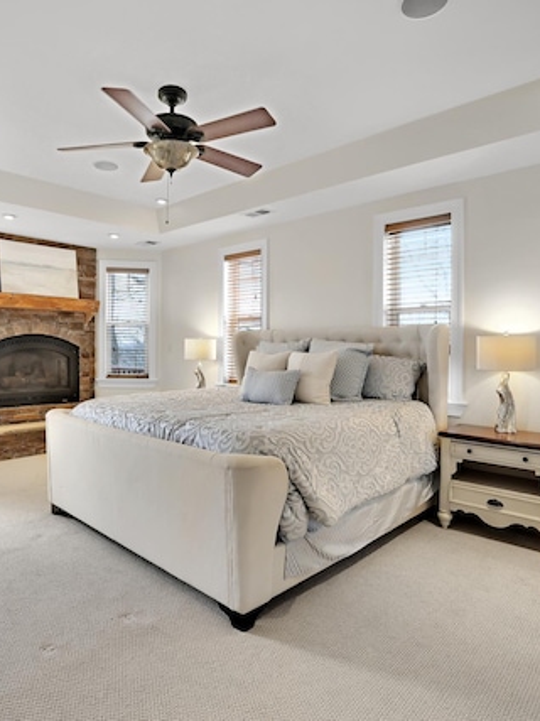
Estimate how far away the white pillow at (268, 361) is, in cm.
403.3
